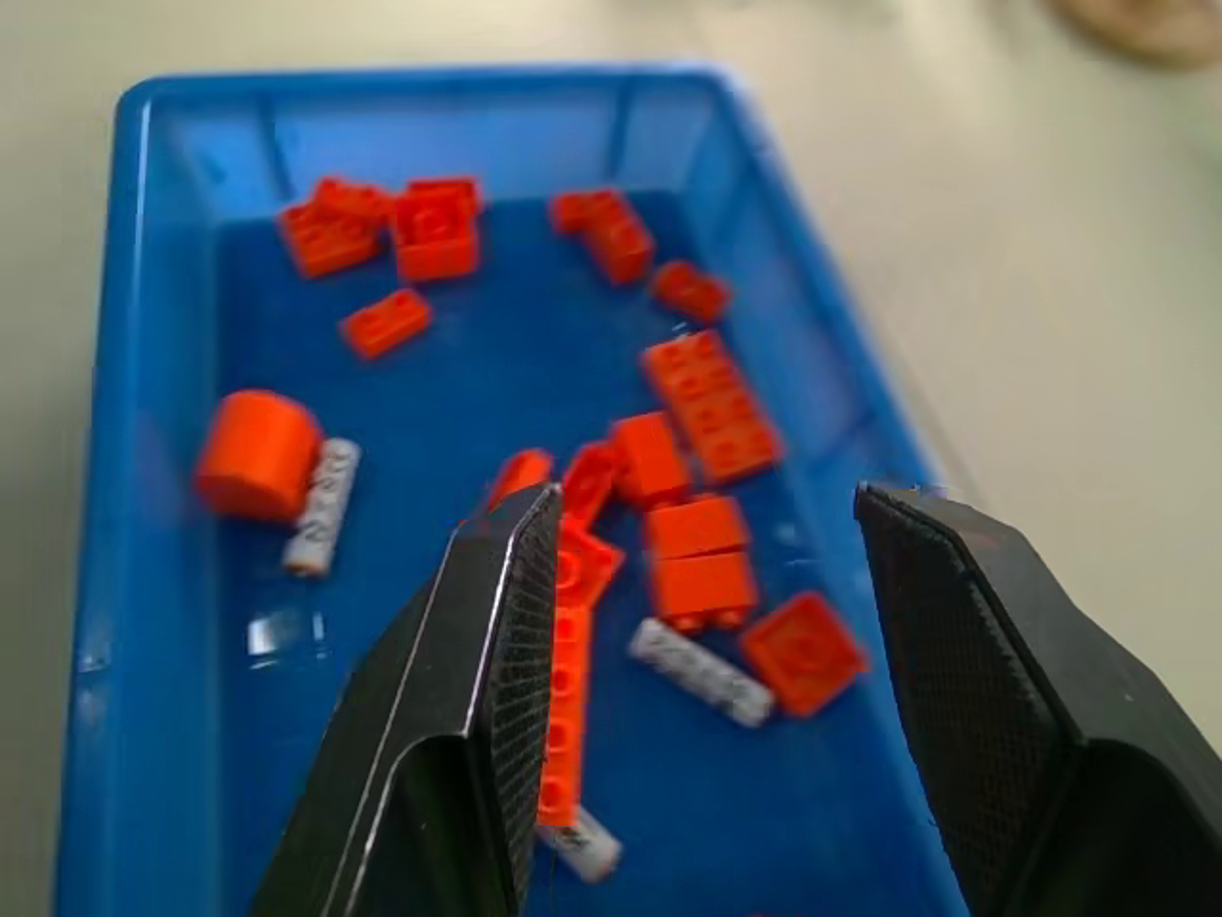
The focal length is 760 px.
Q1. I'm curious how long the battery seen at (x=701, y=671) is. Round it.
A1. roughly 0.05 metres

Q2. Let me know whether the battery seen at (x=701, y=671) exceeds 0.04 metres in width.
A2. no

